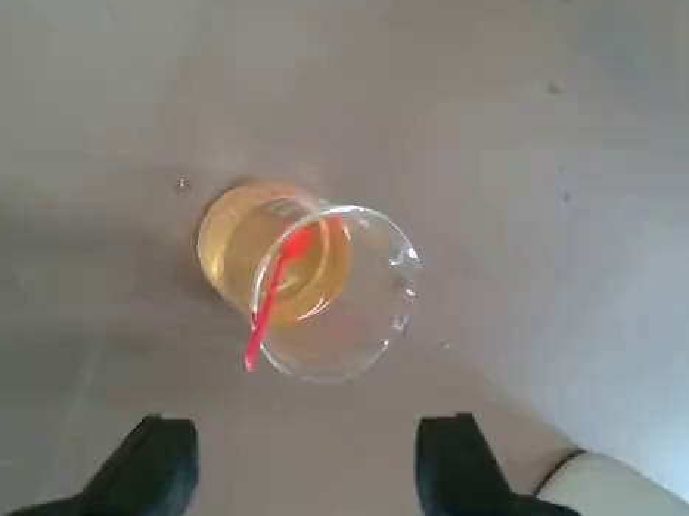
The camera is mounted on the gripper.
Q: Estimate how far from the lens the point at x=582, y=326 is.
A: About 47.4 centimeters.
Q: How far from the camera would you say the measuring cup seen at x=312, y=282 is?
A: About 29.8 centimeters.
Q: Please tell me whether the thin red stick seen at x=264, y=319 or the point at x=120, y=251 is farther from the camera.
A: The point at x=120, y=251.
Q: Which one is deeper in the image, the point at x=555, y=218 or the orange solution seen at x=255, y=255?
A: The point at x=555, y=218.
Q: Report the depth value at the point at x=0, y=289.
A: About 26.4 centimeters.
